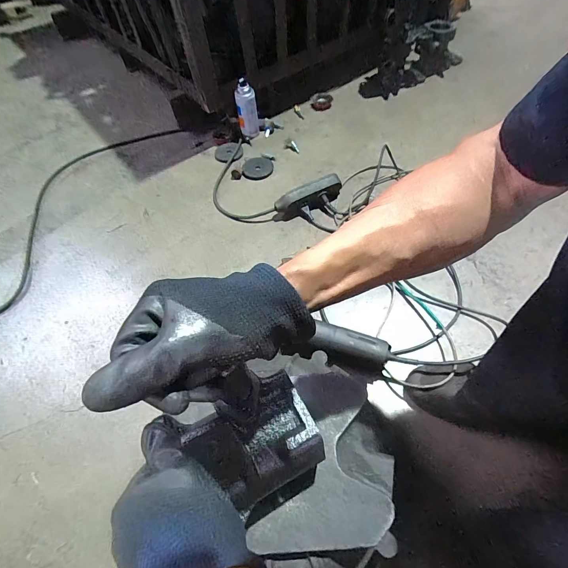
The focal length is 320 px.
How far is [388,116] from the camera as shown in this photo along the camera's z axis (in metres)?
1.106

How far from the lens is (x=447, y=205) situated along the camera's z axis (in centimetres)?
24.4

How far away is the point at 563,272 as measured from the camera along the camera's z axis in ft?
1.041

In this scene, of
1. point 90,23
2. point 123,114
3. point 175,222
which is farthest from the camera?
point 90,23

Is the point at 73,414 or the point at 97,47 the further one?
the point at 97,47

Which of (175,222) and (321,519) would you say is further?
(175,222)

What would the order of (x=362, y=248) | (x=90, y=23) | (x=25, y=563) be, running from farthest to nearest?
(x=90, y=23)
(x=25, y=563)
(x=362, y=248)

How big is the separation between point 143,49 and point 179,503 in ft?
5.226

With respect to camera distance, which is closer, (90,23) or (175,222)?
(175,222)

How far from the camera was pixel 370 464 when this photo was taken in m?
0.366

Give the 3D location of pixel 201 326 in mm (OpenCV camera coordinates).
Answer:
(-49, 26, 190)

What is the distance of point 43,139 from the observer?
3.779 feet

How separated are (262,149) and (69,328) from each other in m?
0.727

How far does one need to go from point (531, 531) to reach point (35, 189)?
142.2 cm

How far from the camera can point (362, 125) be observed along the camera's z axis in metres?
1.069

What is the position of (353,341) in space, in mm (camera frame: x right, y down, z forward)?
(121, 101, 540)

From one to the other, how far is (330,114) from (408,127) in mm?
263

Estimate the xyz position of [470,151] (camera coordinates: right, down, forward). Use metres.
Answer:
(0.156, -0.110, 0.262)

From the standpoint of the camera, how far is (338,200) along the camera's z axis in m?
0.844

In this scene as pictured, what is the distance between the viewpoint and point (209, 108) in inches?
39.88

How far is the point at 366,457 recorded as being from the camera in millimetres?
371

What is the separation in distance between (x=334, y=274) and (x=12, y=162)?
1.331 metres

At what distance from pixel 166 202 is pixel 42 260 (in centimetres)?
33.5
